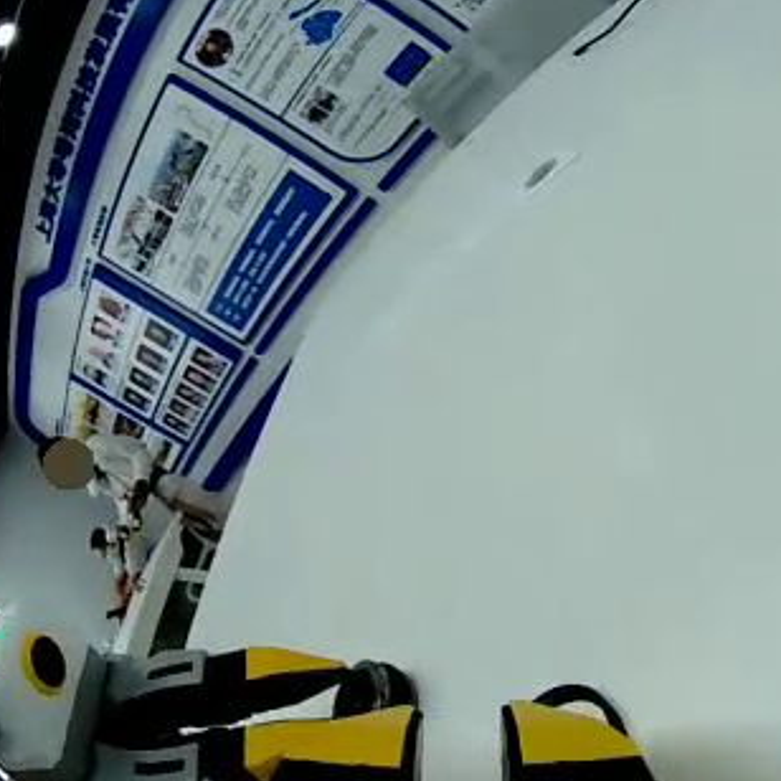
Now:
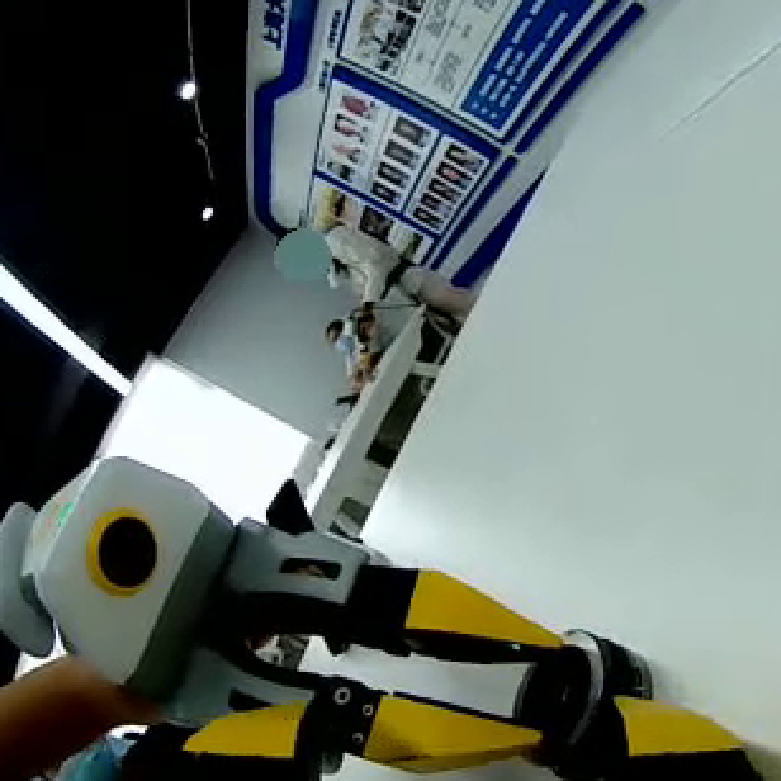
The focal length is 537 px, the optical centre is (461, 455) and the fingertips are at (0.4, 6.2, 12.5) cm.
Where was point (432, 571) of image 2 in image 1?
[255, 648]
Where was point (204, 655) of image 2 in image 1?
[104, 749]
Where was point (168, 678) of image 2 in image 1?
[82, 770]
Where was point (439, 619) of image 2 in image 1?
[269, 669]
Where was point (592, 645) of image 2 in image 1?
[374, 669]
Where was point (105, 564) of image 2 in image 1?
[35, 667]
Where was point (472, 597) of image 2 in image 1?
[287, 654]
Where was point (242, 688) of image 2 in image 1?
[142, 760]
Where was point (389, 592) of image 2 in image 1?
[229, 666]
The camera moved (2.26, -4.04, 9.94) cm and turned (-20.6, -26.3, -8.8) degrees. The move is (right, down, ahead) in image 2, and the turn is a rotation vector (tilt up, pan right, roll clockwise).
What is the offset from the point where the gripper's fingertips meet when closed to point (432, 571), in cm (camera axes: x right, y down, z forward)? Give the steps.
In image 1: (255, 648)
Lens distortion: too large to triangulate
Depth ≈ 16.3 cm
Right of the camera = (x - centre x) * depth / focal length = (432 - 461) * 16.3 / 537 = -0.9 cm
Down from the camera = (y - centre y) * depth / focal length = (571 - 455) * 16.3 / 537 = 3.5 cm
From the fingertips = (right, down, depth) - fingertips = (-0.9, 3.5, 16.3) - (0.4, 6.2, 12.5) = (-1.3, -2.7, 3.8) cm
Between the fingers? no
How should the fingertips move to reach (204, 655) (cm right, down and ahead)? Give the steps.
In image 1: (104, 749)
Lens distortion: too large to triangulate
Depth ≈ 16.2 cm
Right of the camera ≈ -9.0 cm
Down from the camera ≈ 7.0 cm
From the fingertips = (right, down, depth) - fingertips = (-9.0, 7.0, 16.2) - (0.4, 6.2, 12.5) = (-9.4, 0.8, 3.7) cm
Between the fingers? no
